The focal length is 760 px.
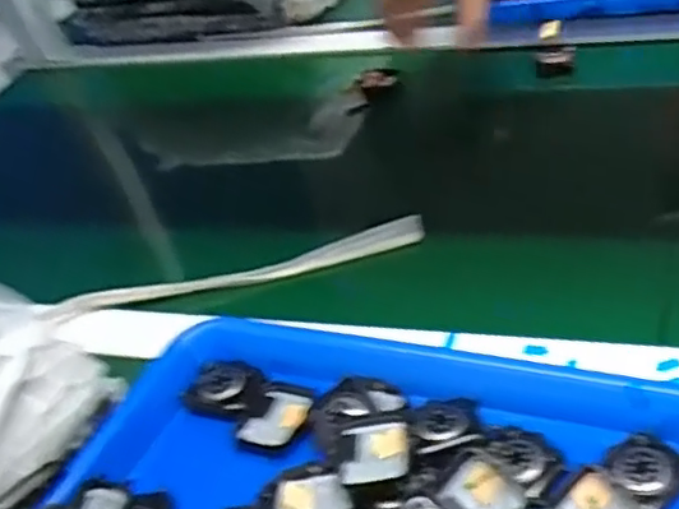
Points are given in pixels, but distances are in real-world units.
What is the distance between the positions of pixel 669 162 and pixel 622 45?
0.40m

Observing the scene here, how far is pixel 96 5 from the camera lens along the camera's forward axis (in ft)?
3.10

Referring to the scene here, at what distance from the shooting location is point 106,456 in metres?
0.44

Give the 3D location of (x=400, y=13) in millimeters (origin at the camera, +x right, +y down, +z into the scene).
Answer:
(57, -216, 687)

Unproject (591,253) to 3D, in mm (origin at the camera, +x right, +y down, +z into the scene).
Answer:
(374, -2, 1080)

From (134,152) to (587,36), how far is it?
0.64 metres

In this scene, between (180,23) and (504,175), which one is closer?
(180,23)

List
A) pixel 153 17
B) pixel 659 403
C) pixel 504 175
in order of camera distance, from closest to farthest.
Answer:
pixel 659 403 < pixel 153 17 < pixel 504 175

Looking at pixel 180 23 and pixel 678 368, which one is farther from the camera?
pixel 180 23

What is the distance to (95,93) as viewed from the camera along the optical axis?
100.7 cm

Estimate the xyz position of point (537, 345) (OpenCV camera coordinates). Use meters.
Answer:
(0.118, 0.054, 0.436)

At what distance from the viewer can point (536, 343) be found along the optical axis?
0.43 meters

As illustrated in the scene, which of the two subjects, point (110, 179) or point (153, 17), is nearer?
point (153, 17)

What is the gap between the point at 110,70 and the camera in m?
1.00

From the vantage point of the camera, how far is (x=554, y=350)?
0.43 m

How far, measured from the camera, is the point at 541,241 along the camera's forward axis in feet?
3.51

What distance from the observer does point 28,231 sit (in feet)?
2.89

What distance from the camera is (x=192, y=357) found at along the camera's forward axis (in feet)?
1.56

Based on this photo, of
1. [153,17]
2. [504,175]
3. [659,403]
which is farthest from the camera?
[504,175]

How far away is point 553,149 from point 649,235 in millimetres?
201

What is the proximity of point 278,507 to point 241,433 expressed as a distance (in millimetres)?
60

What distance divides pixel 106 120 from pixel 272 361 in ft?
2.11

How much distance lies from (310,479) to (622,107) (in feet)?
2.63
